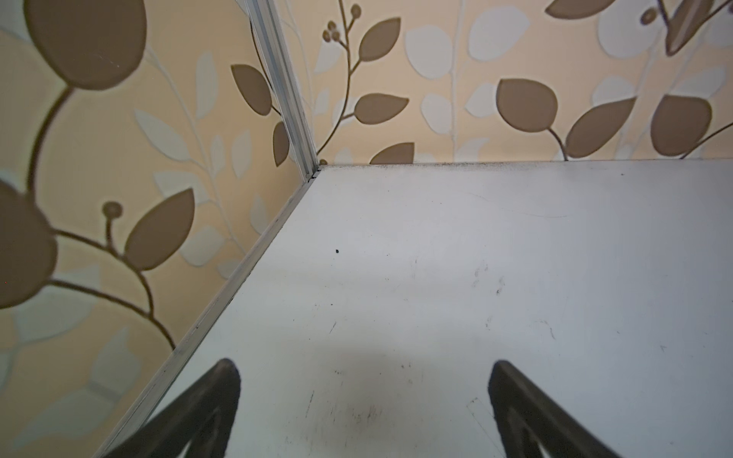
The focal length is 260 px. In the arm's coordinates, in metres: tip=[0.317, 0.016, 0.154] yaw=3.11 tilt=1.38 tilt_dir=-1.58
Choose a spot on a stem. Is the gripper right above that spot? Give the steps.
Stem: pixel (67, 91)
Going straight down, the gripper lands: below the image
Offset right in the image ≈ -0.256 m
Offset up in the image ≈ 0.211 m
Image right, in the arm's axes = (cos(yaw), sin(yaw)) = (cos(3.11), sin(3.11)) = (-1.000, 0.032)
Image up, in the arm's axes = (-sin(yaw), cos(yaw)) = (-0.032, -1.000)
Move = offset right × image right + offset up × image up = -0.256 × (-1.000, 0.032) + 0.211 × (-0.032, -1.000) = (0.249, -0.219) m
New position = tip + move = (0.317, 0.016) + (0.249, -0.219) = (0.566, -0.203) m
Length of the move = √(0.249² + (-0.219)²) = 0.332 m
Lined up (within 0.02 m)? 0.332 ≥ 0.02, so no
